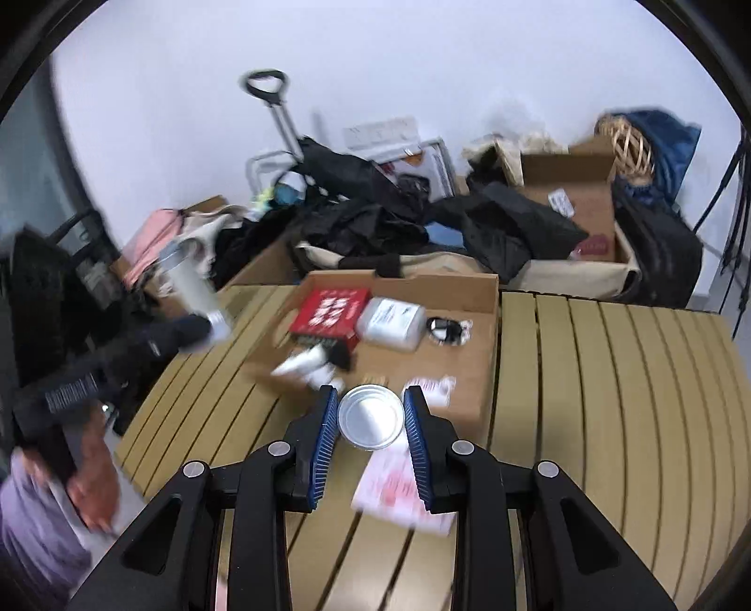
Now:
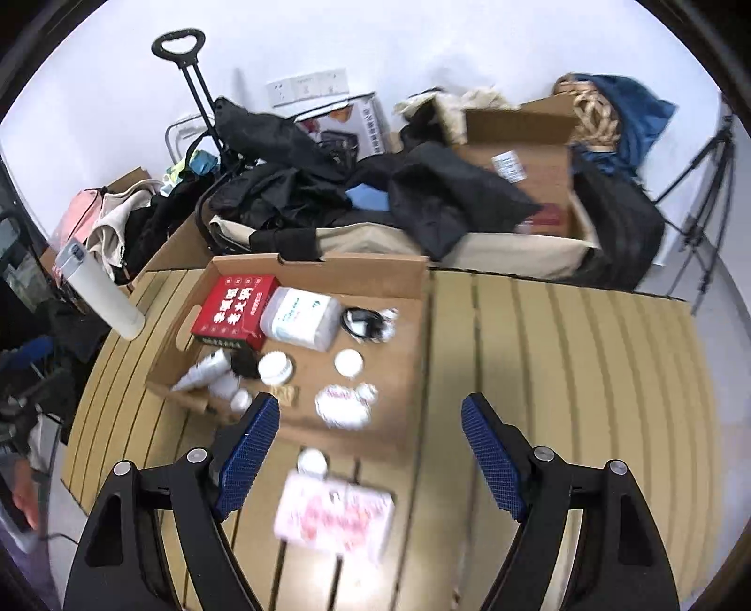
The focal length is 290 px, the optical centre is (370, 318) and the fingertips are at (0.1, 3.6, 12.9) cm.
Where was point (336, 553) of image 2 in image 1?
[410, 524]
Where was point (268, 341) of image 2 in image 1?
[360, 342]
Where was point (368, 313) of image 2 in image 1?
[448, 322]
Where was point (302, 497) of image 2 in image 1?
[386, 466]
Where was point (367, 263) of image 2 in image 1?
[450, 280]
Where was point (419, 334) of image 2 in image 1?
[492, 341]
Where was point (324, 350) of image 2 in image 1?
[412, 349]
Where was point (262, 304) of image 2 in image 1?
[357, 310]
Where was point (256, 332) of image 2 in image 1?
[351, 333]
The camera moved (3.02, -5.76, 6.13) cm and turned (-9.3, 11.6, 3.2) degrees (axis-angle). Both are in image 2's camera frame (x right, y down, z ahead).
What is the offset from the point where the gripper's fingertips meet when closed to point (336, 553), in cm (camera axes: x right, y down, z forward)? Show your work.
In image 1: (410, 524)
Lens distortion: too large to triangulate
Estimated depth ~ 18.9 cm
Right of the camera ~ -3.0 cm
Down from the camera ~ 20.4 cm
From the fingertips = (right, down, depth) - fingertips = (-3.0, 20.4, 18.9) - (0.1, 3.6, 12.9) = (-3.1, 16.8, 6.0) cm
Would the fingertips close on that exact spot? no
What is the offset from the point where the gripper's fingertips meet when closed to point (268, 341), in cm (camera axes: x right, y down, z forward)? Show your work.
In image 1: (360, 342)
Lens distortion: small
Corrected for the turn = (360, 342) rotated by (9.3, -11.6, -3.2) degrees = (300, 297)
Shift in y = 297 - 341 = -44 px
Pixels from centre = 297 - 318 = -21 px
Depth = (focal length * move down - pixels from centre * move ahead) / shift = (290 * (-5.76) - (-21) * 6.13) / (-44) = (-1670.4 - (-128.73)) / (-44) = -1541.67 / (-44) = 35.0 cm
Right of the camera ~ -12.9 cm
Down from the camera ~ 2.9 cm
From the fingertips = (right, down, depth) - fingertips = (-12.9, 2.9, 35.0) - (0.1, 3.6, 12.9) = (-13.0, -0.7, 22.1) cm
Would the fingertips close on that exact spot? no
